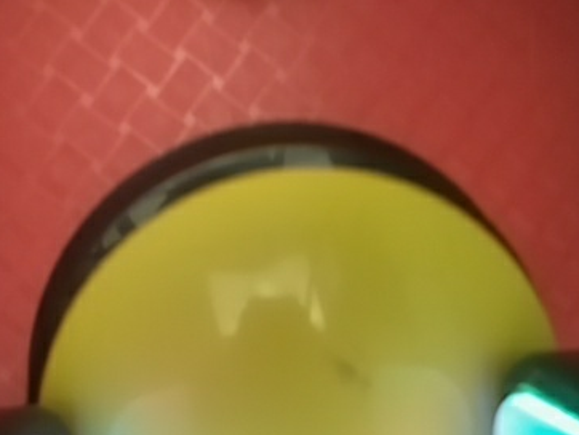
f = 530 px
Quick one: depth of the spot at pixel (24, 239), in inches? 3.6 in
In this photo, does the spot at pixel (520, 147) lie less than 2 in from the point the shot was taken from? no
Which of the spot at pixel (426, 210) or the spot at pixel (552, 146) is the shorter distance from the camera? the spot at pixel (426, 210)
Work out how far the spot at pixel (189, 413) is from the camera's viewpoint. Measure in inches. 2.4 in
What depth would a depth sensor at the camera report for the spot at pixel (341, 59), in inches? 3.8 in
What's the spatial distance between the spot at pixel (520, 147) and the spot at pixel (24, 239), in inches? 3.7 in
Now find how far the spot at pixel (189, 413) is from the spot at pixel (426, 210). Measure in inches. 1.5 in
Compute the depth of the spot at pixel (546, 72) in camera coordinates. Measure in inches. 4.0 in
